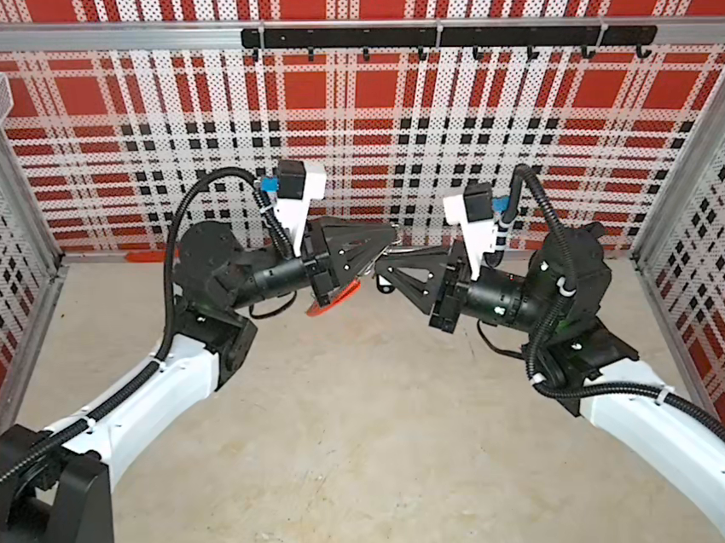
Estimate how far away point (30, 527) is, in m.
0.482
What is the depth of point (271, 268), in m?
0.658
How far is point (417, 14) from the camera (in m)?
0.923
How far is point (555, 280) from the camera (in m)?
0.586
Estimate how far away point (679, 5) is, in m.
0.909
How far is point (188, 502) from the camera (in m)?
0.925
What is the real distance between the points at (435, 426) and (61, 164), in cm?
80.3
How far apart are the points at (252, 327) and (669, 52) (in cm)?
79.5
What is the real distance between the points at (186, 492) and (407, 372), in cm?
40.5
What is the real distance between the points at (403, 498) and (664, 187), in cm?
76.2
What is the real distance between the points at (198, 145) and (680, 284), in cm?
92.2
